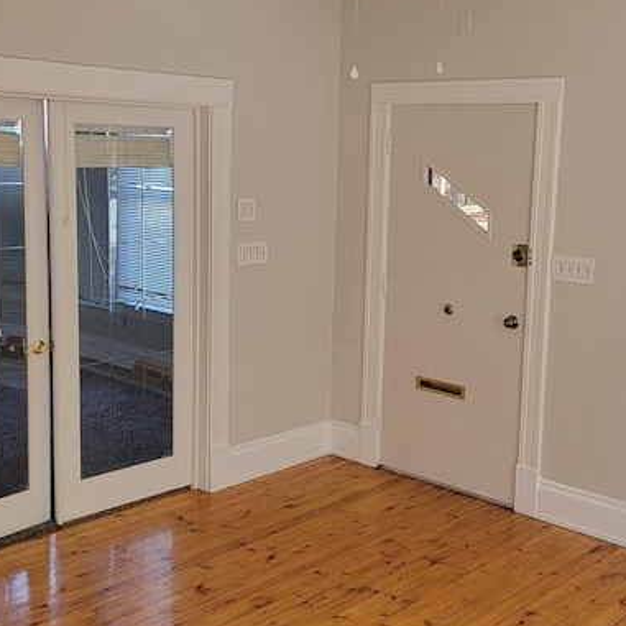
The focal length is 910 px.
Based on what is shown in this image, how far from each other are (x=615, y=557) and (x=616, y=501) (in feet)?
0.85

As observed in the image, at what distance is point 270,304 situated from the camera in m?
4.98

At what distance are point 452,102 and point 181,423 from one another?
2167 mm

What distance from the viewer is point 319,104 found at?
503cm

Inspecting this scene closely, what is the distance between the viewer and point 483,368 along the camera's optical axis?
4627 millimetres

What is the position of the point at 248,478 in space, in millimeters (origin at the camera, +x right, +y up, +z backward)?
(-343, -897, -4999)

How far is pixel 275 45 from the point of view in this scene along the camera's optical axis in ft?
15.6

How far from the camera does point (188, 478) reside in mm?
4877

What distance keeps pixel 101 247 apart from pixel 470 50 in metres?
2.05

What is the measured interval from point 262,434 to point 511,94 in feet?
7.40

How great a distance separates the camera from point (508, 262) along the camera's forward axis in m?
4.46

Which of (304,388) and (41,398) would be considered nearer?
(41,398)

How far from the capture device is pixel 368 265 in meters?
5.06

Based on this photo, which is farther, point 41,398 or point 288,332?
point 288,332

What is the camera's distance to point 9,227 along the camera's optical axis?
4.01 metres

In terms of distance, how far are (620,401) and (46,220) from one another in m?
2.72

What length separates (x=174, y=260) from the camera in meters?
4.61

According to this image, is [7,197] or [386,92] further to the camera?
[386,92]

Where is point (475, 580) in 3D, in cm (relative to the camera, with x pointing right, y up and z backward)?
(69, -113, -387)

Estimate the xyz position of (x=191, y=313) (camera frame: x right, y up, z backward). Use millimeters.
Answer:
(-622, 2, -4723)

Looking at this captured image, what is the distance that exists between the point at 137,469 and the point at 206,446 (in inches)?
14.7
